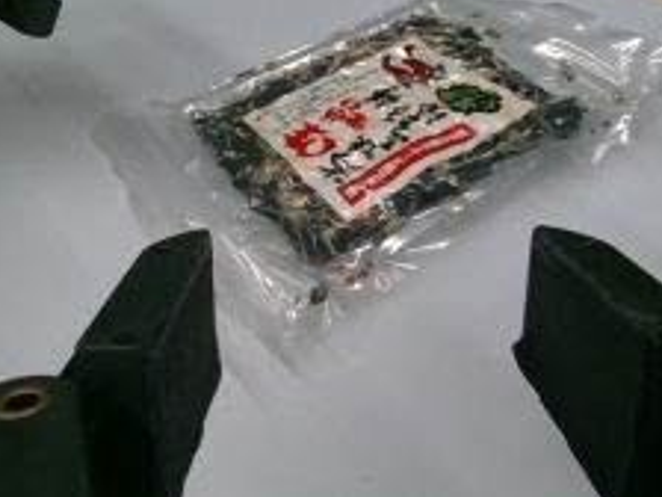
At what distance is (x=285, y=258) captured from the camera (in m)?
0.28

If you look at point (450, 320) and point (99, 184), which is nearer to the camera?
point (450, 320)

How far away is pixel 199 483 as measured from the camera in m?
0.23

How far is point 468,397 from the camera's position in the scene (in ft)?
0.81

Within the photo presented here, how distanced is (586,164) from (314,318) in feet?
0.53

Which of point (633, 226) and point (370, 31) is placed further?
point (370, 31)

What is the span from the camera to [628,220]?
0.973ft

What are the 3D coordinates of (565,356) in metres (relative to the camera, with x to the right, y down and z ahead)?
(0.032, 0.015, 0.088)

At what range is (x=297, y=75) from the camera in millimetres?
369

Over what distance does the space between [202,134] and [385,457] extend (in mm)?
199

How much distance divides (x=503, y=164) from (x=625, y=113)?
7.0cm

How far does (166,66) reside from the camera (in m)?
0.41

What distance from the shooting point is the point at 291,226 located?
294 mm

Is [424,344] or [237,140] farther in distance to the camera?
[237,140]

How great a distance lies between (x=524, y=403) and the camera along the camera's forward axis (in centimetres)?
24.3

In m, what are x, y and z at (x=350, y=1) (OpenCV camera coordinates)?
(0.013, -0.173, 0.445)

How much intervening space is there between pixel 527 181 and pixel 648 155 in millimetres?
64

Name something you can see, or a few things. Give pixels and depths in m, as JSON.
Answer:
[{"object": "seaweed packet", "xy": [388, 134], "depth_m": 0.324}]
